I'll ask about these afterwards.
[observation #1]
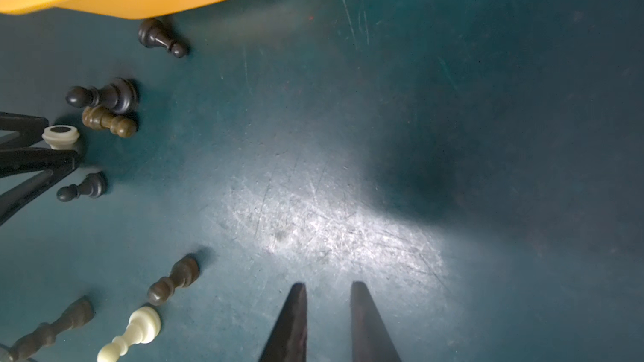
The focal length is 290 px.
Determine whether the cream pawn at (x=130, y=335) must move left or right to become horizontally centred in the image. right
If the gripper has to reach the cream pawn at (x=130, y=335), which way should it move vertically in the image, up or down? down
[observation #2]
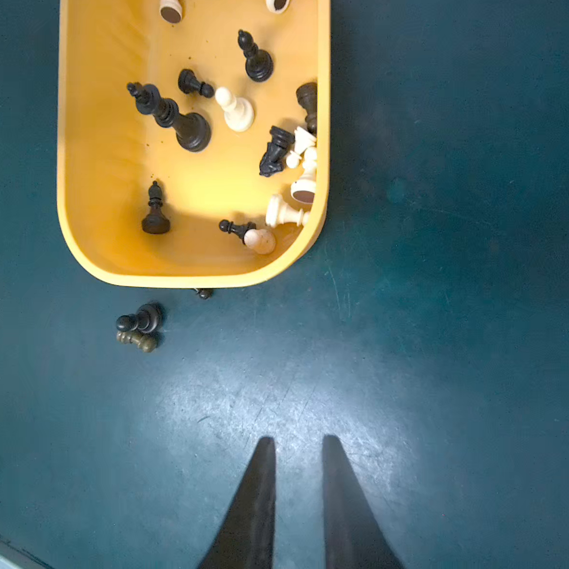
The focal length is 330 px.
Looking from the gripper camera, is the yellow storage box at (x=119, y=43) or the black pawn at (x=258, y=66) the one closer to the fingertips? the black pawn
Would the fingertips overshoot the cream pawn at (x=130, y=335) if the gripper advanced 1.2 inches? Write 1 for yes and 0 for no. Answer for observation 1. 0
